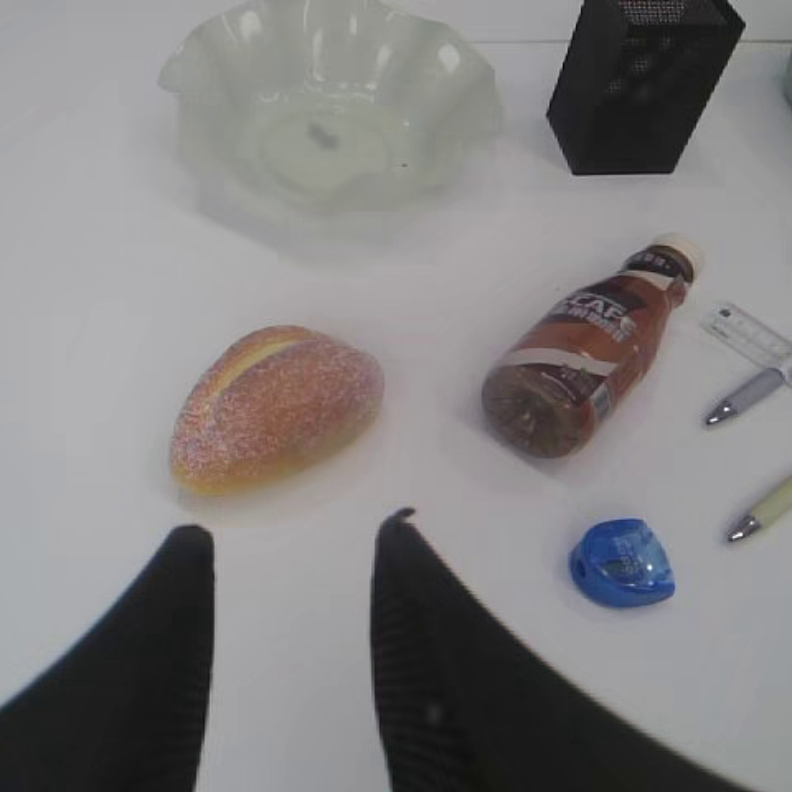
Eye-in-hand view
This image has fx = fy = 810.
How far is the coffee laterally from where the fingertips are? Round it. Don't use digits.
right: fourteen centimetres
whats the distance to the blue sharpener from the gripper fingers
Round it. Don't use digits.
twenty-nine centimetres
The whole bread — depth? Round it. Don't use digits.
thirty-six centimetres
